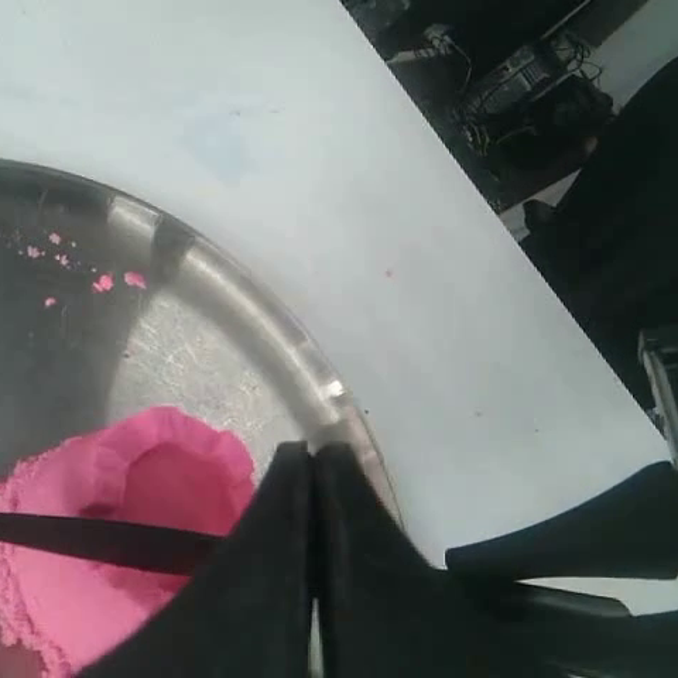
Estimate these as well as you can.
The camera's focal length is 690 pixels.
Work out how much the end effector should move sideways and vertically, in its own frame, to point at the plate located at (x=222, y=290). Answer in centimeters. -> The sideways and vertical offset from the gripper's axis to the plate located at (x=222, y=290) is 3.7 cm left and 2.3 cm down.
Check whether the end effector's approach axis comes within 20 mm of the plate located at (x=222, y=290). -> No
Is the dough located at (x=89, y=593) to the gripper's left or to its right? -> Left, I think.
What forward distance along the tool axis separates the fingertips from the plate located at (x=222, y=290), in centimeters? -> 17.1 cm forward.
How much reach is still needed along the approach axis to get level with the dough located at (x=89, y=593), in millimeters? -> Estimated 38 mm.
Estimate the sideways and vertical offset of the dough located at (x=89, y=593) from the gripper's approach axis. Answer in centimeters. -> It's 5.6 cm left and 5.7 cm down in the gripper's frame.
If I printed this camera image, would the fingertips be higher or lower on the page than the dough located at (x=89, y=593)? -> In the camera image, the fingertips appear higher than the dough located at (x=89, y=593).
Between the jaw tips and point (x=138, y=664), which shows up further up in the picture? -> The jaw tips are further up in the picture.
